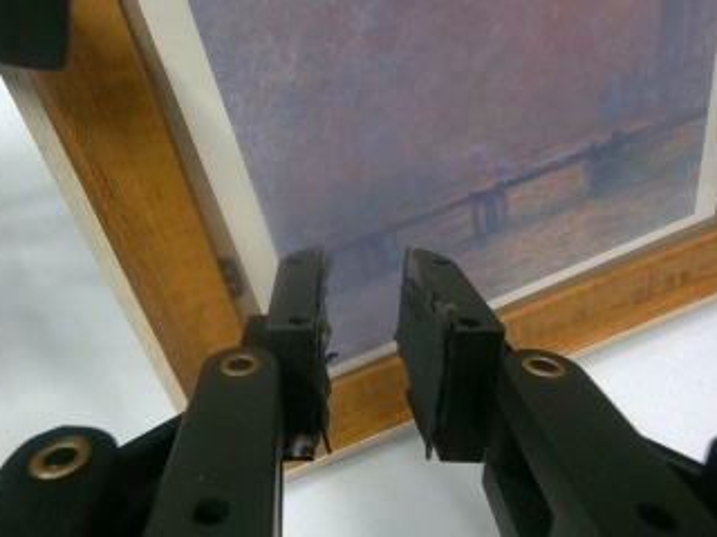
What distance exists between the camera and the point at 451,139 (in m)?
0.150

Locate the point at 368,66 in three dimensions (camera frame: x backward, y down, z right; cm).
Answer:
(-13.1, -5.5, 0.2)

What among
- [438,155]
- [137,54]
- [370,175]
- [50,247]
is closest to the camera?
[137,54]

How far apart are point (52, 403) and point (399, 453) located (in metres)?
0.148

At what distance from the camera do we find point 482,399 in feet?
0.262

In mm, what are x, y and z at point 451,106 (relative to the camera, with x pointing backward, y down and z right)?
(-146, -48, 27)

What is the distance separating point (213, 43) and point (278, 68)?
0.014 meters

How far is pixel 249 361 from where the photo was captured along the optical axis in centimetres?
7.1

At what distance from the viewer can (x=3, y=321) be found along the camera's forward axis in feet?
0.734

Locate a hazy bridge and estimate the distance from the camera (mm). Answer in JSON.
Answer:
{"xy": [489, 202], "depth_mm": 166}

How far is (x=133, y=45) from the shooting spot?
102 mm

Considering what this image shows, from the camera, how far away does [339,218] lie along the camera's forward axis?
122mm

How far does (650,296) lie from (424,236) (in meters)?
0.111

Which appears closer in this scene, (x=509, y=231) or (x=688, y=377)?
(x=509, y=231)

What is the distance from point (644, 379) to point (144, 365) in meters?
0.209

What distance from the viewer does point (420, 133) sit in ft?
0.461

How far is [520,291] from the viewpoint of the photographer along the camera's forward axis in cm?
18.6

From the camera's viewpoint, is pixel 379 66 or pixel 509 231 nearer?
pixel 379 66
